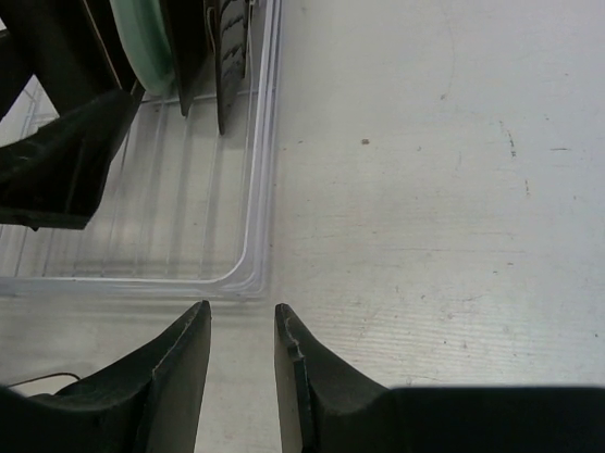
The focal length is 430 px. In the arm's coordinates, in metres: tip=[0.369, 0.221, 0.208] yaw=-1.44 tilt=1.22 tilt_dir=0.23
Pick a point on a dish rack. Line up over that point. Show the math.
Dish rack: pixel (177, 228)
Where the gripper would land: (318, 364)
Offset right in the image ≈ -0.120 m
Offset up in the image ≈ 0.122 m
Image right, in the arm's axes = (cos(yaw), sin(yaw)) = (cos(-1.44), sin(-1.44)) = (0.130, -0.991)
Image up, in the arm's axes = (-sin(yaw), cos(yaw)) = (0.991, 0.130)
Move = offset right * image right + offset up * image up = -0.120 * (0.130, -0.991) + 0.122 * (0.991, 0.130) = (0.105, 0.135) m
New position = tip + move = (0.369, 0.221) + (0.105, 0.135) = (0.474, 0.356) m
Distance to move = sqrt(0.105^2 + 0.135^2) = 0.171 m
Lined up to begin with (within 0.02 m)? 0.171 >= 0.02, so no
